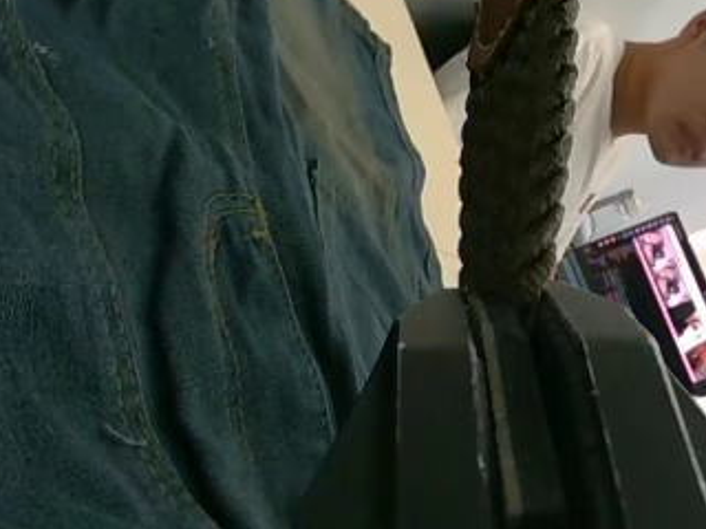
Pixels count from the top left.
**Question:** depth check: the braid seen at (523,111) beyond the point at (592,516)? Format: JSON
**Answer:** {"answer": true}

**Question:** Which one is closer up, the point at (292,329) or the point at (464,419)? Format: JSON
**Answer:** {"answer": "point at (464,419)"}

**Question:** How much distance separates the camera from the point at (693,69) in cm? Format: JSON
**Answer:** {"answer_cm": 100.6}

